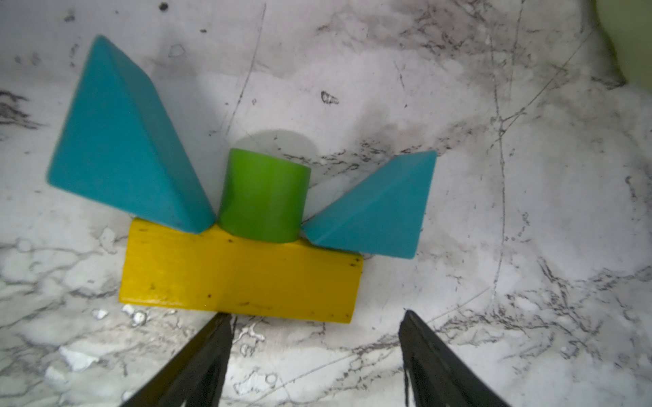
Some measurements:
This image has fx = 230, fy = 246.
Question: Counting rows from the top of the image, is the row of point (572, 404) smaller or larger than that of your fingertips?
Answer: The row number is larger for point (572, 404).

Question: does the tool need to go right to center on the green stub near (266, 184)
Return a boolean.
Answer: False

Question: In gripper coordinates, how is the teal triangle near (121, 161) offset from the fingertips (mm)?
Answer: Head 57 millimeters left, 68 millimeters up and 1 millimeter back.

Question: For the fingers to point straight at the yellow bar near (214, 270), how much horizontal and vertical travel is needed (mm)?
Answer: Just 39 millimeters left and 28 millimeters up.

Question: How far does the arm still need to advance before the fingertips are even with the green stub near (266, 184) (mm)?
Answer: Roughly 17 millimeters.

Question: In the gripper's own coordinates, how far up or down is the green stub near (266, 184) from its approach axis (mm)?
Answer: Target offset 54 millimeters up.

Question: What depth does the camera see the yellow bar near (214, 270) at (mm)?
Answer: The camera is 84 millimeters from the yellow bar near (214, 270).

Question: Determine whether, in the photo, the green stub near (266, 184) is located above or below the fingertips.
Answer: The green stub near (266, 184) appears above the fingertips in the photo.

